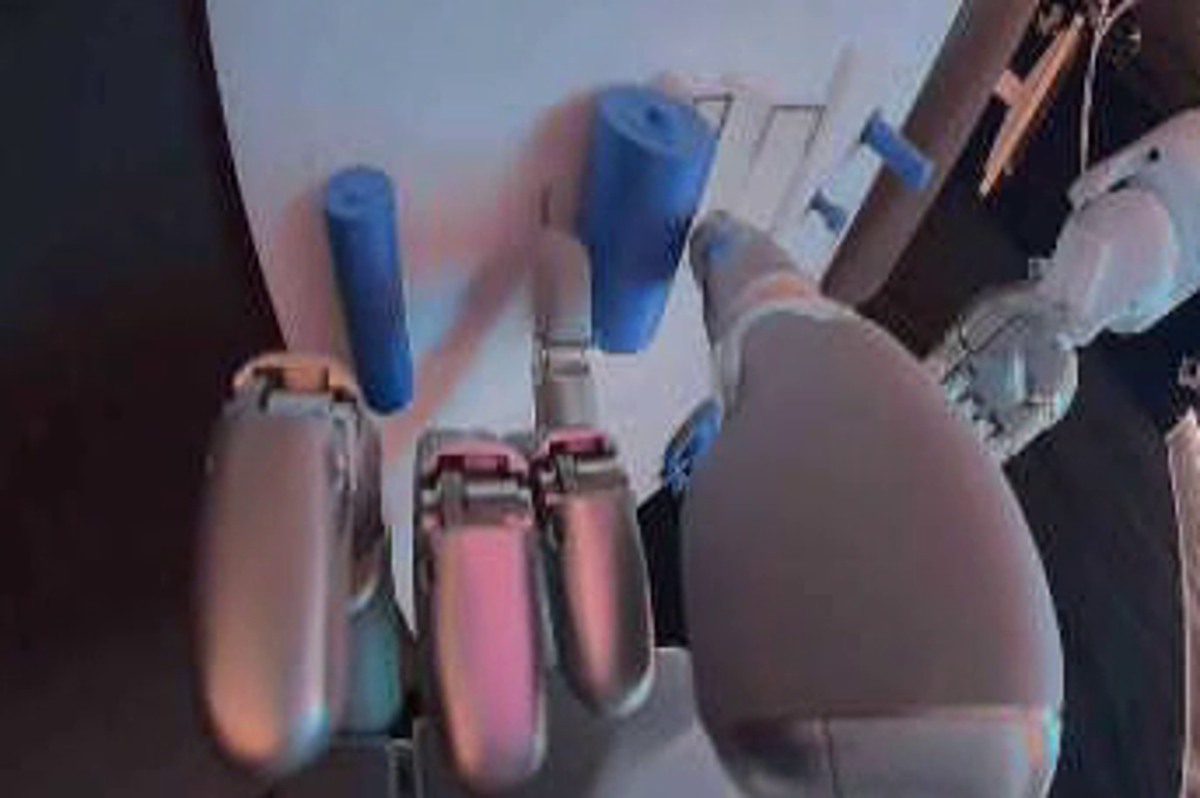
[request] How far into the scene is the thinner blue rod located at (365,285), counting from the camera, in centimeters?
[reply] Approx. 8.5 cm.
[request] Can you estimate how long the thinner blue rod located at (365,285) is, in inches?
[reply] Approx. 1.9 in.
